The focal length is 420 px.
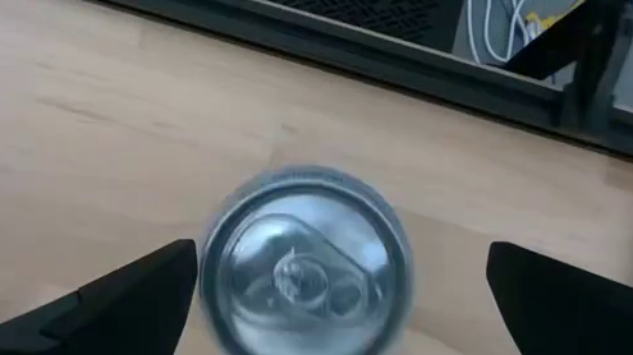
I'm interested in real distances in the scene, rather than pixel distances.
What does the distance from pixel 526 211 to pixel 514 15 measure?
2.726 feet

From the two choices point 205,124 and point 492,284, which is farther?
point 205,124

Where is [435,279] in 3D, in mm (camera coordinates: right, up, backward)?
(65, -55, -228)

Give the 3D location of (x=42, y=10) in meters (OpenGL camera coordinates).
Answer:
(-0.158, 0.096, -0.233)

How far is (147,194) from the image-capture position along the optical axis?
226 millimetres

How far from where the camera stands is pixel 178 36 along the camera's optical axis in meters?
0.23

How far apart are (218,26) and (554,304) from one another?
204 mm

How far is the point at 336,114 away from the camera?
23.4cm

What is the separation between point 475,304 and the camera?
0.746 feet

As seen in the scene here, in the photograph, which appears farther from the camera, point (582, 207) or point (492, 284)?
point (582, 207)

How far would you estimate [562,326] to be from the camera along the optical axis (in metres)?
0.08

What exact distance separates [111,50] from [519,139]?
23.6 centimetres

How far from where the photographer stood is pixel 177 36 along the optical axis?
9.22 inches

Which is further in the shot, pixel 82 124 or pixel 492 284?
pixel 82 124

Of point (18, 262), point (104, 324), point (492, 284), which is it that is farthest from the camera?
point (18, 262)

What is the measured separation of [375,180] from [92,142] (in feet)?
0.52

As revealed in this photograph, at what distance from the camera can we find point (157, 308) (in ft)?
0.27

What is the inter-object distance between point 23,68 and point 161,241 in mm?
128

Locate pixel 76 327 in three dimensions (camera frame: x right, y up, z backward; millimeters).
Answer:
(-35, -22, -59)

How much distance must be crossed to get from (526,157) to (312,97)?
0.407 feet

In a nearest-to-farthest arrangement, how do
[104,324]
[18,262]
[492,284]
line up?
[104,324] < [492,284] < [18,262]

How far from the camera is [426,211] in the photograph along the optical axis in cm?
23.1

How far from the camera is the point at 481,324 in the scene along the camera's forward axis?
22.6 cm
